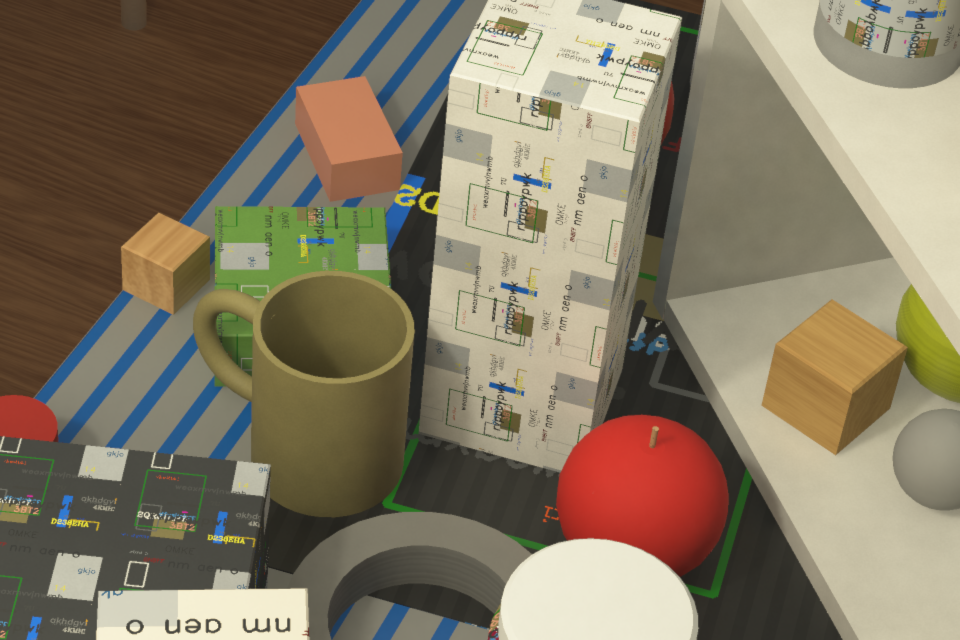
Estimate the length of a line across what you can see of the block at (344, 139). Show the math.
Physical size ≈ 4.1 cm
Edge pixels: (309, 155), (386, 121)
Size in the image = √((386 - 309)² + (155 - 121)²) = 84 px
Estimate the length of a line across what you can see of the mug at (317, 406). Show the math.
Physical size ≈ 10.2 cm
Edge pixels: (294, 277), (338, 516)
Size in the image = √((338 - 294)² + (516 - 277)²) = 243 px
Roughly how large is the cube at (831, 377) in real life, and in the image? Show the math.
Physical size ≈ 5.6 cm
Edge pixels: (797, 429), (868, 322)
Size in the image = √((868 - 797)² + (429 - 322)²) = 128 px
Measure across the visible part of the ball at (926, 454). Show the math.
Physical size ≈ 3.9 cm
Edge pixels: (926, 412), (926, 506)
Size in the image = 506 - 412 = 94 px
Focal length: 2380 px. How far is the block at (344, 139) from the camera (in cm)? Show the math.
Depth = focal length × physical size / size in the image = 2380 × 4.1 / 84 = 116.2 cm
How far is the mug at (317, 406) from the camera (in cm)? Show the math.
Depth = focal length × physical size / size in the image = 2380 × 10.2 / 243 = 99.9 cm
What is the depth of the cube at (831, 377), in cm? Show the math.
Depth = focal length × physical size / size in the image = 2380 × 5.6 / 128 = 104.1 cm
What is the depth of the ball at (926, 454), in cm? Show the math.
Depth = focal length × physical size / size in the image = 2380 × 3.9 / 94 = 98.7 cm
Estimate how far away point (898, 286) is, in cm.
111.1
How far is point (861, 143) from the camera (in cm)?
89.6
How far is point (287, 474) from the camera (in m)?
0.99
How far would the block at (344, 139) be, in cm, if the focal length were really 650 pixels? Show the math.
Depth = focal length × physical size / size in the image = 650 × 4.1 / 84 = 31.7 cm
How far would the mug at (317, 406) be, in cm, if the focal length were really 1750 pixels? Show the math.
Depth = focal length × physical size / size in the image = 1750 × 10.2 / 243 = 73.5 cm
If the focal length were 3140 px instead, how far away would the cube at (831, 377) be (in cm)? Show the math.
Depth = focal length × physical size / size in the image = 3140 × 5.6 / 128 = 137.4 cm
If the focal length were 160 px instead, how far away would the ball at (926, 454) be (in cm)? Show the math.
Depth = focal length × physical size / size in the image = 160 × 3.9 / 94 = 6.6 cm
